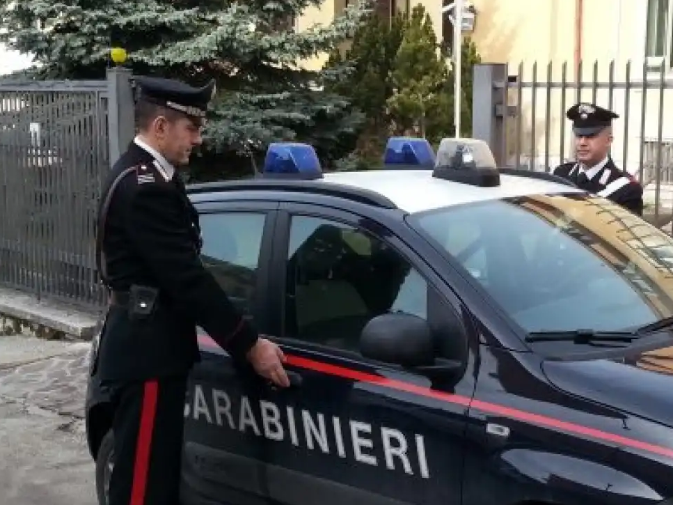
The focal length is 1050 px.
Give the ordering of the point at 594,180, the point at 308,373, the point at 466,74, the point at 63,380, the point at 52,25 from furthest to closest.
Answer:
the point at 466,74, the point at 52,25, the point at 63,380, the point at 594,180, the point at 308,373

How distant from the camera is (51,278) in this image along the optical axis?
10.1m

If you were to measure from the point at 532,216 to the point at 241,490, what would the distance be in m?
1.59

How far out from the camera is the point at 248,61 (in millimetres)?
11122

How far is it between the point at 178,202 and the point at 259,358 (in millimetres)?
633

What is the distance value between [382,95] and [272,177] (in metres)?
9.33

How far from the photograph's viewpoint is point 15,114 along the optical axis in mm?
10294

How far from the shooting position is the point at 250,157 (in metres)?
11.3

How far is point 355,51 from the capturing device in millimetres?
13766

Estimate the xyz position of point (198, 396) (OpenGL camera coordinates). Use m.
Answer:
(-0.56, -0.59, -4.38)

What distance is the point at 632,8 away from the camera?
49.8 ft

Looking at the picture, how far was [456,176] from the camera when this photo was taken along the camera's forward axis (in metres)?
4.30

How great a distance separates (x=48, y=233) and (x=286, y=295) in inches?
253

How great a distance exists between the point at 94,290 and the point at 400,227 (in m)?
6.30

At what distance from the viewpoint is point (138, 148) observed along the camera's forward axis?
3878 millimetres

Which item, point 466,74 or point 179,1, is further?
point 466,74

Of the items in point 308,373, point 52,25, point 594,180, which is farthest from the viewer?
point 52,25

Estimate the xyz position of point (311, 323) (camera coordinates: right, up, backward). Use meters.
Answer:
(-0.09, -0.27, -4.00)

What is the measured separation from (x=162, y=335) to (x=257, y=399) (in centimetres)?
49

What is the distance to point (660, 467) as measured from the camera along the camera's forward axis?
9.39 ft

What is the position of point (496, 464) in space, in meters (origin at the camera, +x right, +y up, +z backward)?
(0.50, -0.66, -3.23)

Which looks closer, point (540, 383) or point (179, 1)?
point (540, 383)
